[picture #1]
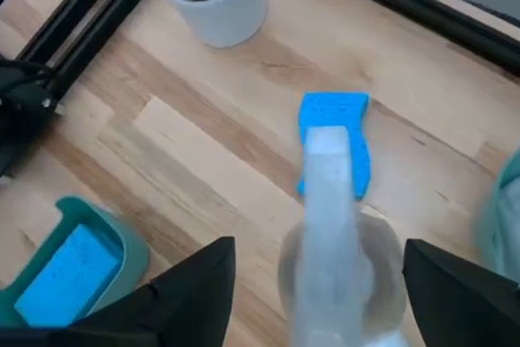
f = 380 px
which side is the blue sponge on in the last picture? left
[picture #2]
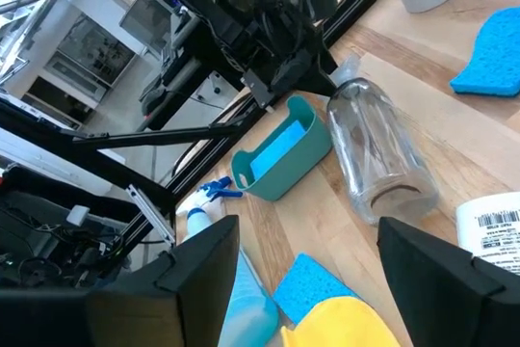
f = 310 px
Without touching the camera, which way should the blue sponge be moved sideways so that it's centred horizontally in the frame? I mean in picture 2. left
